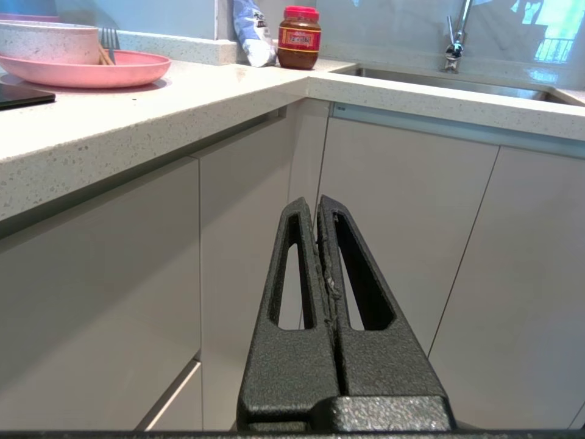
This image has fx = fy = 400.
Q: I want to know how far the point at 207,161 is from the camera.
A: Somewhere near 51.4cm.
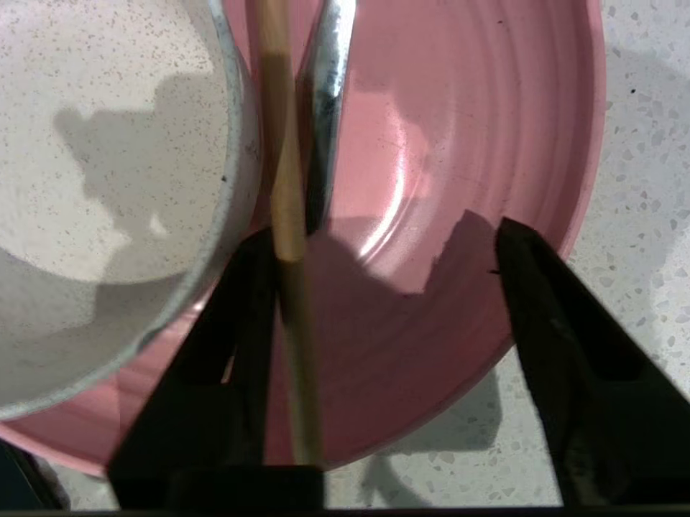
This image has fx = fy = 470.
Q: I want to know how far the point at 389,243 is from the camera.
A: Somewhere near 14.6cm.
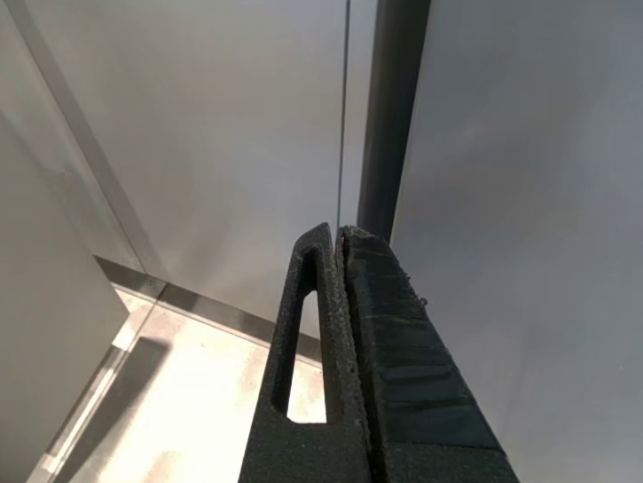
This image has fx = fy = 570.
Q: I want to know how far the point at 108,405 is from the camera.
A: Somewhere near 85.5cm.
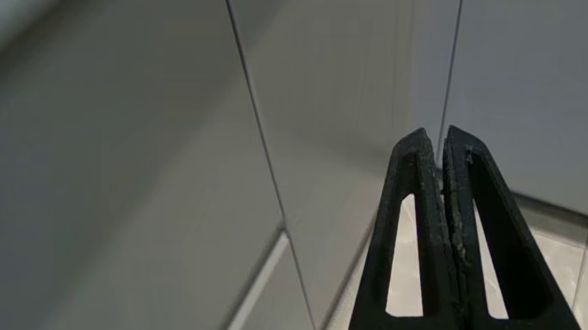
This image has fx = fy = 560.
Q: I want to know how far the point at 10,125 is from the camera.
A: Somewhere near 24.6cm.
